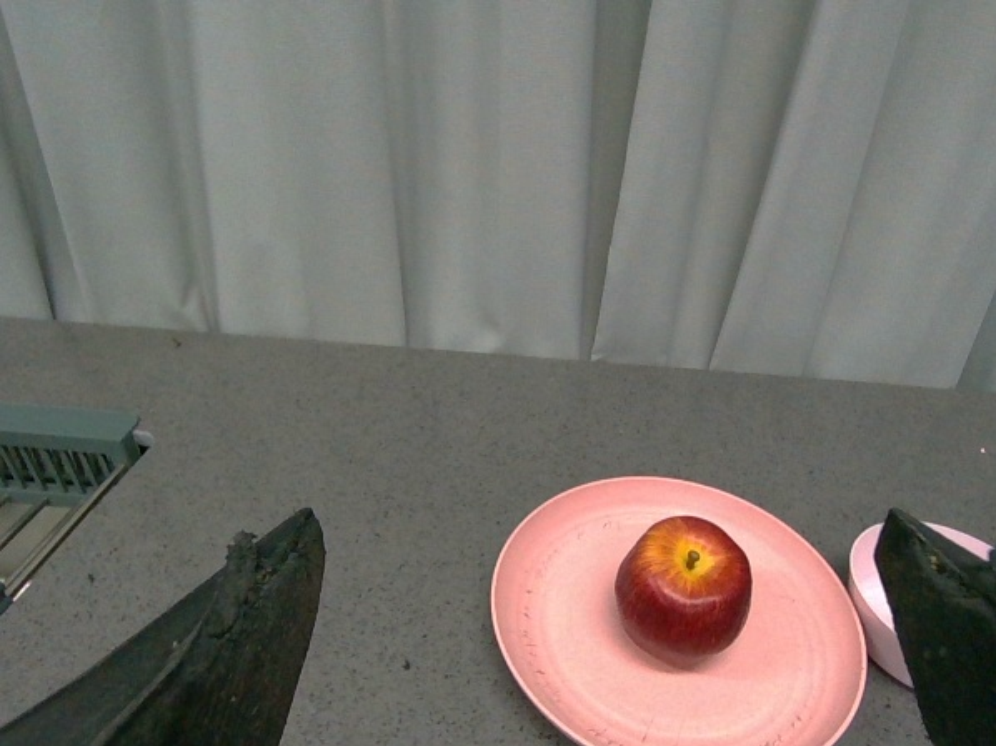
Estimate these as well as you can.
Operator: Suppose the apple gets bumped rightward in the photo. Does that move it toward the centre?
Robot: No.
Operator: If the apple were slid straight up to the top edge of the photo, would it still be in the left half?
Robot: No.
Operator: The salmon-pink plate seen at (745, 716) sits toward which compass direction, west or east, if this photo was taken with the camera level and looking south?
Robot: West.
